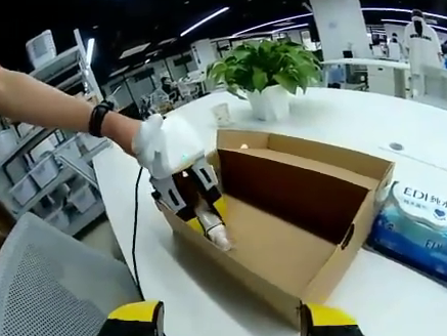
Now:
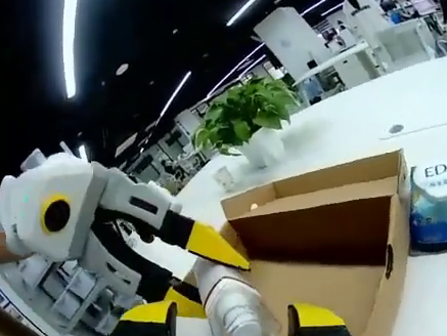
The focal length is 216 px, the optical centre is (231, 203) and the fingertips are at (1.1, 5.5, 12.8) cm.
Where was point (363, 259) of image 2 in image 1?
[321, 232]
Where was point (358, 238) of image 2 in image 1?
[325, 210]
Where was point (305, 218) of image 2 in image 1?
[286, 174]
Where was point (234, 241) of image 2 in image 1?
[217, 169]
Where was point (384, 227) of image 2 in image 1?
[351, 212]
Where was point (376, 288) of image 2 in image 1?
[327, 259]
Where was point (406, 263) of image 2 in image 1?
[357, 252]
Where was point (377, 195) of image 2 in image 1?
[358, 183]
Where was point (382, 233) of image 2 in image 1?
[348, 216]
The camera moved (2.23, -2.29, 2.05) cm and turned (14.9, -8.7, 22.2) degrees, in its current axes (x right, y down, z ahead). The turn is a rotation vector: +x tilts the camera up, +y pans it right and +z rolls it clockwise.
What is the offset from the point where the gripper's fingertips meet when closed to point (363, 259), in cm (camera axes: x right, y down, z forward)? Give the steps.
Same point in image 1: (321, 232)
Lens distortion: too large to triangulate
Depth ~ 23.2 cm
Right of the camera ~ 16.8 cm
Down from the camera ~ 7.1 cm
Offset = (right, down, depth) - fingertips = (16.8, 7.1, 23.2) - (1.1, 5.5, 12.8) = (15.7, 1.6, 10.4) cm
Between the fingers? no
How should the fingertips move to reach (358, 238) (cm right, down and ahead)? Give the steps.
Same point in image 1: (325, 210)
Lens distortion: too large to triangulate
Depth ~ 22.8 cm
Right of the camera ~ 15.4 cm
Down from the camera ~ 4.2 cm
Offset = (right, down, depth) - fingertips = (15.4, 4.2, 22.8) - (1.1, 5.5, 12.8) = (14.3, -1.3, 10.0) cm
Between the fingers? no
